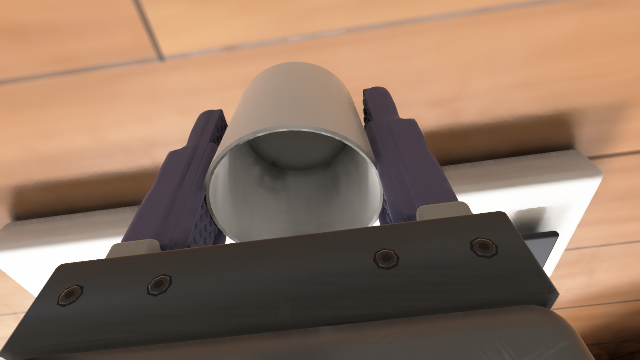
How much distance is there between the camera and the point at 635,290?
39.5cm

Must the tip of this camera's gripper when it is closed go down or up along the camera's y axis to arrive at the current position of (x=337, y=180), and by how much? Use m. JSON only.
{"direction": "down", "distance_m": 0.024}

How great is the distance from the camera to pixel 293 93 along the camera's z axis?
0.367 feet

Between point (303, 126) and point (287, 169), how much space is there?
0.075m

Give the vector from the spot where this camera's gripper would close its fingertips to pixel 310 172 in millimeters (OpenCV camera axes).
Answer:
(6, 20, 15)

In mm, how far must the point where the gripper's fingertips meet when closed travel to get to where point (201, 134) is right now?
43

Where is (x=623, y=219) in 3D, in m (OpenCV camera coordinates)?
(0.283, 0.037, 0.312)

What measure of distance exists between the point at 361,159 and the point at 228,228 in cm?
5.9

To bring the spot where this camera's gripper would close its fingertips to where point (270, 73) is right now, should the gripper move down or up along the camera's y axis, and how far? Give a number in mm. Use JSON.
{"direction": "up", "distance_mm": 18}

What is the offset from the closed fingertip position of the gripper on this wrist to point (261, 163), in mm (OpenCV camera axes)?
(-18, 16, 9)

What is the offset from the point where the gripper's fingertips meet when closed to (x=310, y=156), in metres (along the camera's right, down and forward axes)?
(0.006, 0.013, 0.011)

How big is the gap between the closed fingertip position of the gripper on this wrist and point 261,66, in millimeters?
75

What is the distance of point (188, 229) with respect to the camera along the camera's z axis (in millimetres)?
92

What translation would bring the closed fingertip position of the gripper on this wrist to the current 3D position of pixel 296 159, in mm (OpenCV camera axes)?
(-1, 14, 12)

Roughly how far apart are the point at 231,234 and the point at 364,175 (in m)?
0.055

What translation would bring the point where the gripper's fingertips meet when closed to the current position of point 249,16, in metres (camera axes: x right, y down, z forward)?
(-0.029, -0.067, 0.036)

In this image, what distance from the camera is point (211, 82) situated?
0.689 feet

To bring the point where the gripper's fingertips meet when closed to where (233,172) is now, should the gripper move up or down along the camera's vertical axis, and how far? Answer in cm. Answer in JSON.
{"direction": "down", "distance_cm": 2.1}

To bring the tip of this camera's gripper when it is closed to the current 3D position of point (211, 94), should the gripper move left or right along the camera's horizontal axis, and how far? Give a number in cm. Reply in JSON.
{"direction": "left", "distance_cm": 5.9}

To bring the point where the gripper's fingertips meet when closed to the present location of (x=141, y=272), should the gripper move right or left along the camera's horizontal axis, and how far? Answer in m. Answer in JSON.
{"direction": "left", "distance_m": 0.025}
